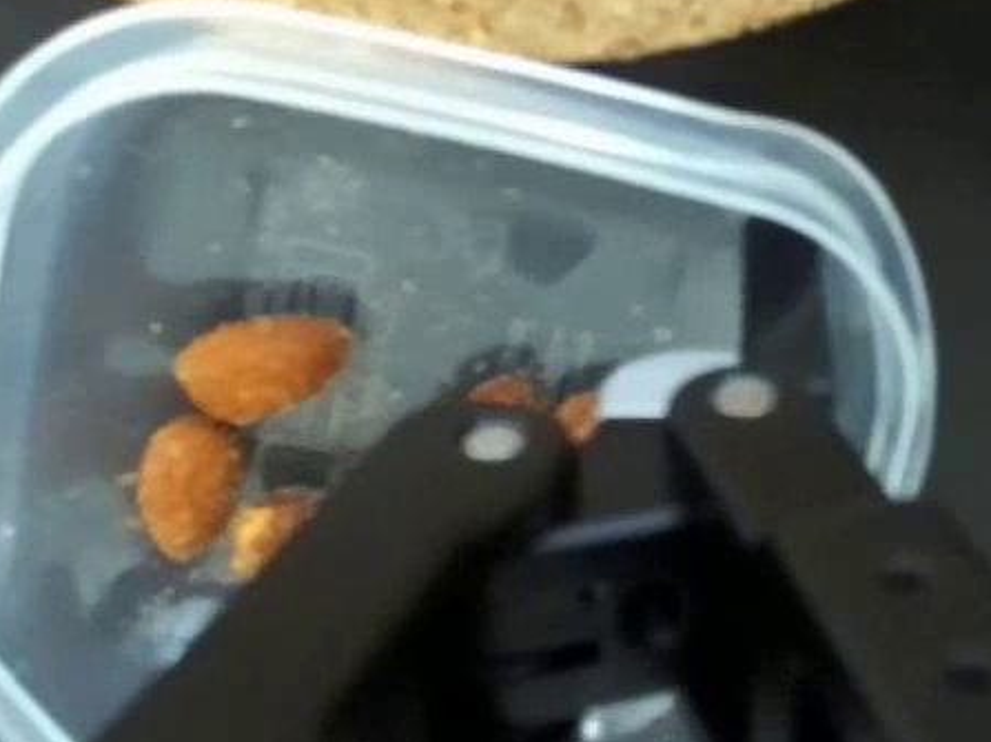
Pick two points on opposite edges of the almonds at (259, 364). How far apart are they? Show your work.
Real size ~ 1.8 cm
Opposite edges: (190, 400), (342, 323)
Size in pixels = sqrt((342 - 190)**2 + (400 - 323)**2) = 170 px
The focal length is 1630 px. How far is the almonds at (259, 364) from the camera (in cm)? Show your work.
Depth = focal length * real size / size in pixels = 1630 * 1.8 / 170 = 17.3 cm
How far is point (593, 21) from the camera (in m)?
0.166
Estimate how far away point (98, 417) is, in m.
0.176
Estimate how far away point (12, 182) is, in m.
0.168
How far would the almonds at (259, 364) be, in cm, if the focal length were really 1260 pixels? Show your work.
Depth = focal length * real size / size in pixels = 1260 * 1.8 / 170 = 13.3 cm
